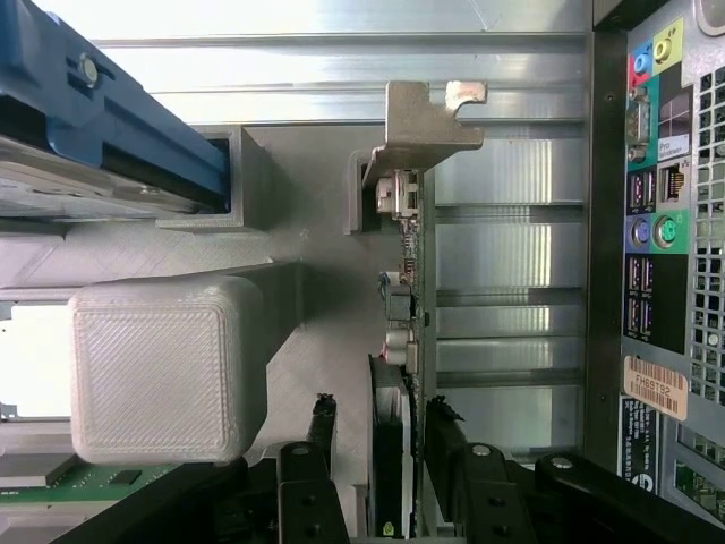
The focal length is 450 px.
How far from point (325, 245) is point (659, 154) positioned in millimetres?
141

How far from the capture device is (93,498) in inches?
7.18

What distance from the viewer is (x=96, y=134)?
0.09 metres

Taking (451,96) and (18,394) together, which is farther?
(18,394)

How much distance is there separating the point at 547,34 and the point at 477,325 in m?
0.14

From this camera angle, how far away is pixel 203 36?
20.5 centimetres

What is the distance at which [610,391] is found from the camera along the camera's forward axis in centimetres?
20.0

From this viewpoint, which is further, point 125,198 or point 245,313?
point 125,198

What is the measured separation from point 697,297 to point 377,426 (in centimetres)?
12.1

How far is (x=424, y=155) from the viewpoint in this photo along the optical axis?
9.9 cm

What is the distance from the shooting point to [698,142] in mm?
153

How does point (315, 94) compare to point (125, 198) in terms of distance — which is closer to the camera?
point (125, 198)

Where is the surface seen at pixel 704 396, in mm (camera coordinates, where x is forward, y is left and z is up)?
(152, -118, -41)

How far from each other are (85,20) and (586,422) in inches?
11.67

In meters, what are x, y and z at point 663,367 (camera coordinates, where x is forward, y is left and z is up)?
(0.172, -0.117, -0.035)

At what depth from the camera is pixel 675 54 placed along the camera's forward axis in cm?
16.2

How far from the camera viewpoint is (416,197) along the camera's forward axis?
128mm

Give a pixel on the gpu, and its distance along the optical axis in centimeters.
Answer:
[391,455], 13.5 centimeters
